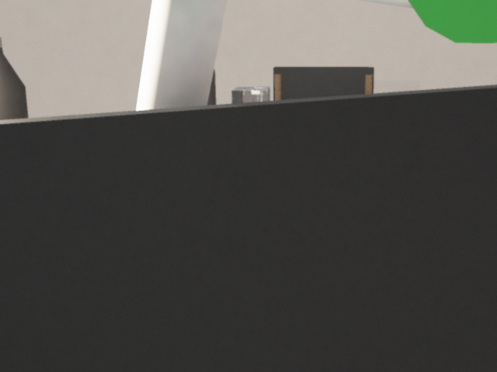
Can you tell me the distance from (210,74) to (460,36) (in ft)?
1.082

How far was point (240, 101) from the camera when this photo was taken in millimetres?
1451

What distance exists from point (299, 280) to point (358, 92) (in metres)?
2.399

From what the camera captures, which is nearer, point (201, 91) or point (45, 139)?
point (45, 139)

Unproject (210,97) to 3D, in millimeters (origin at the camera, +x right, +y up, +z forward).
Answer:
(-69, 164, 1326)

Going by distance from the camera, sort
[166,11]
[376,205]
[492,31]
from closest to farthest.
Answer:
[492,31] < [166,11] < [376,205]

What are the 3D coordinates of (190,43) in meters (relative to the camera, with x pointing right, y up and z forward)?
(-0.050, 0.124, 0.625)

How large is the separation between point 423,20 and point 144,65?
1.096ft

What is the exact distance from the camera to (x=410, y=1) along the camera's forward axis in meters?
0.378

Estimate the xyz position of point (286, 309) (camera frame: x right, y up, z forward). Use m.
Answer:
(0.036, -0.116, 0.673)

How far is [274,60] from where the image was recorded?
444.7 centimetres

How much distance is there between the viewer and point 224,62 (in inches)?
178.15

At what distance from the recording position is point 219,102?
4.598 m

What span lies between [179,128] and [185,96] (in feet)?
0.202

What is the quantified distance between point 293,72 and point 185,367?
2.476 meters

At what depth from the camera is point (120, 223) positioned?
59.7 centimetres

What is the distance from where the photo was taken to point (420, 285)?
0.721 m

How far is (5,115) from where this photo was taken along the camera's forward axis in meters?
1.110

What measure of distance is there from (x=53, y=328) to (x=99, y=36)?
14.104 ft

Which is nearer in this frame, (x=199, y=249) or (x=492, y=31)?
(x=492, y=31)

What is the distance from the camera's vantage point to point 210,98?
1.327m

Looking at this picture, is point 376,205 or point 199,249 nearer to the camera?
point 199,249

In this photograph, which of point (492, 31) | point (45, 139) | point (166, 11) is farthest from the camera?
point (166, 11)
